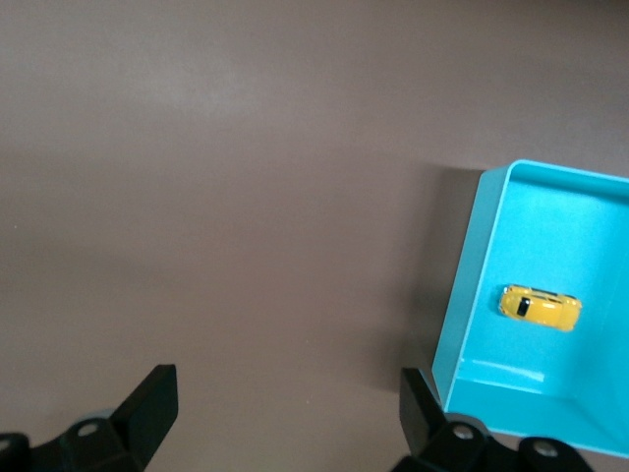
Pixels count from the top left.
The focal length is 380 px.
Question: How far back from the lens is the turquoise bin at (548, 226)?
Answer: The turquoise bin at (548, 226) sits about 513 mm away.

Question: The yellow beetle car at (548, 309) — how wide is it in reality?
Answer: Looks like 46 mm.

Question: How far is the yellow beetle car at (548, 309) from me, looking through this camera?
Answer: Its depth is about 499 mm.

Question: Roughly how long would you say the yellow beetle car at (548, 309) is?
Answer: I'd guess 103 mm.

